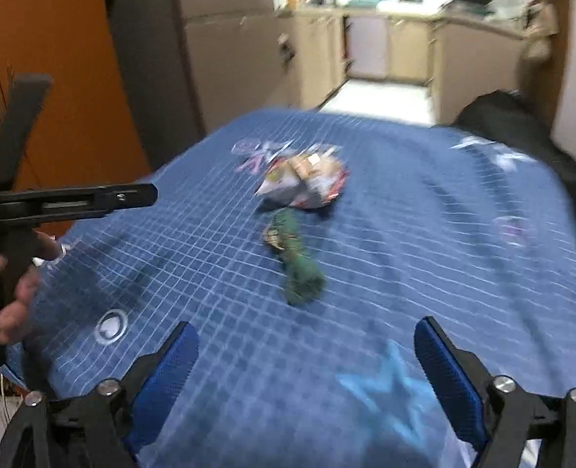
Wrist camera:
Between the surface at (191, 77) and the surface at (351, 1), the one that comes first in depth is the surface at (191, 77).
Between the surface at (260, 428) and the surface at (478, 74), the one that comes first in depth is the surface at (260, 428).
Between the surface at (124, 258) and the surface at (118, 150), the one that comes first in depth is the surface at (124, 258).
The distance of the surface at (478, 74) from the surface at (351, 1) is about 195 centimetres.
